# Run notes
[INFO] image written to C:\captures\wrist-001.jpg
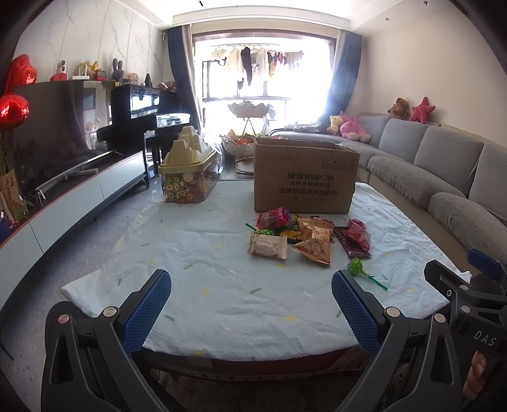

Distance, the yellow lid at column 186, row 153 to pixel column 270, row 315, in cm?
It comes to 39.9 centimeters.
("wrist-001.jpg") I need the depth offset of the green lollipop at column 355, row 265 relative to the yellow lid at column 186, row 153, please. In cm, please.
About -18.8 centimeters.
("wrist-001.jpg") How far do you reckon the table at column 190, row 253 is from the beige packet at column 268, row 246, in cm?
Approximately 12.9 centimeters.
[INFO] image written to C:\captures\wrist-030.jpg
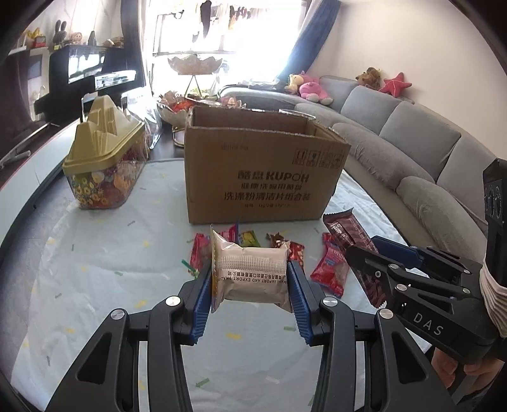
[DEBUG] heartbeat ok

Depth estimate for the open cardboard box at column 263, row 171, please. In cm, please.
It's 24.9 centimeters away.
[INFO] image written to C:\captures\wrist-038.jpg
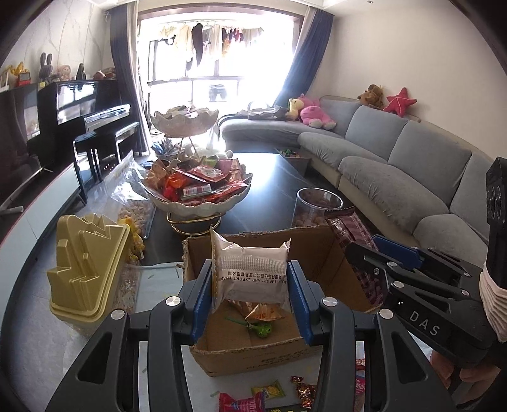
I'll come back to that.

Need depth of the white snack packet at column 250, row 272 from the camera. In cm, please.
About 10.3 centimeters from the camera.
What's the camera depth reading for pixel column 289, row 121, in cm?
Roughly 199.6 centimeters.
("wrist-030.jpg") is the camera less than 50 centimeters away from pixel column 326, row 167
Yes
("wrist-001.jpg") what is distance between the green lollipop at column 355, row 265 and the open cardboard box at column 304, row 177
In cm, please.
roughly 21.1 centimeters
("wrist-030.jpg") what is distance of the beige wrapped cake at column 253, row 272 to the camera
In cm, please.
Looks like 9.9 centimeters.
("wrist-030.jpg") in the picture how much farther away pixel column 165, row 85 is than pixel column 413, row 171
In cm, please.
About 217.8 centimeters further away.
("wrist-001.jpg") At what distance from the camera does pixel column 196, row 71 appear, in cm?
Approximately 232.3 centimeters.
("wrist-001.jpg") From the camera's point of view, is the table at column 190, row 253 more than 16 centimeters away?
Yes
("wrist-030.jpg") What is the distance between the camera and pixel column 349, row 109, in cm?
The camera is 166.6 centimeters from pixel column 349, row 109.
